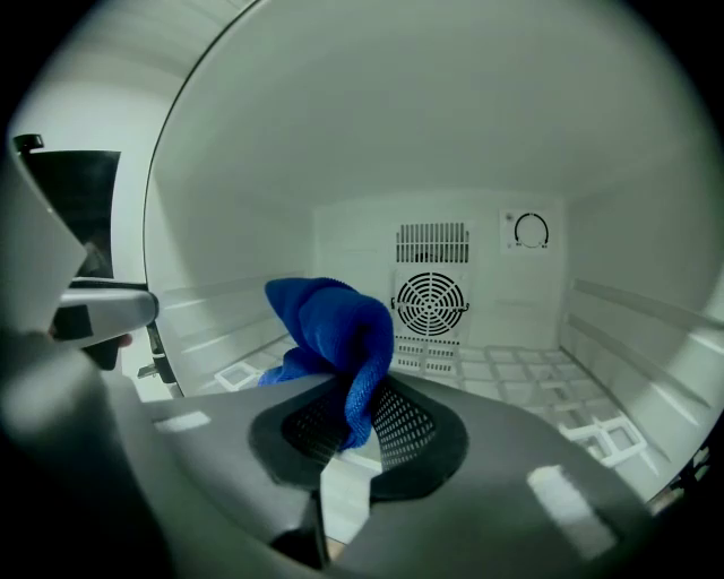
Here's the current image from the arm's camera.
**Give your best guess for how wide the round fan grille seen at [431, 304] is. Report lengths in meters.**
About 0.08 m across.

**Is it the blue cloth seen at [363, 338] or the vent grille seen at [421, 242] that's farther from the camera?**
The vent grille is deeper.

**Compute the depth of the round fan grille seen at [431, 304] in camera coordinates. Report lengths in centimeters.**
The round fan grille seen at [431, 304] sits about 20 cm away.

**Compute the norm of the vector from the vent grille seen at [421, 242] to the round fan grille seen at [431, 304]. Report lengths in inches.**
That's roughly 3 in.

